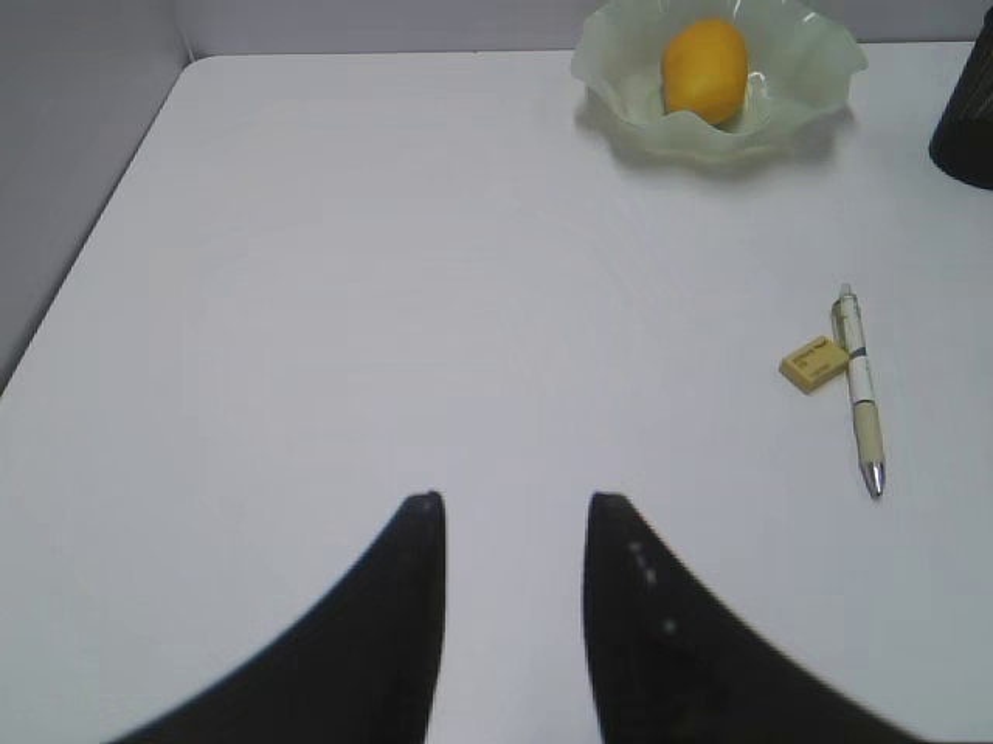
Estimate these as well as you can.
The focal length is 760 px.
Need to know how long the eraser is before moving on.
about 34 millimeters
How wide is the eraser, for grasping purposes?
about 23 millimeters
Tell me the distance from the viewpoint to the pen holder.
about 534 millimeters
